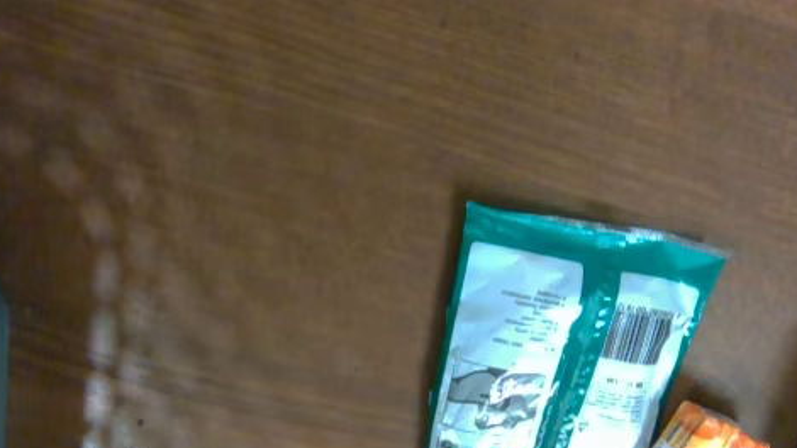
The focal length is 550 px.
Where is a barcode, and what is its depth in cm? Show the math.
Position in the image: (641, 328)
Opposite edges: (632, 362), (645, 308)
Size in the image = sqrt((645 - 632)^2 + (362 - 308)^2) = 56 px
Real size ≈ 3.0 cm
Depth = focal length * real size / size in the image = 550 * 3.0 / 56 = 29.5 cm
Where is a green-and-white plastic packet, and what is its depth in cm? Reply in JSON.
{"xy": [580, 294], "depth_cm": 28.1}
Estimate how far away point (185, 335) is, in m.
0.297
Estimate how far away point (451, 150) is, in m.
0.279
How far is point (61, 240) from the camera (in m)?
0.282
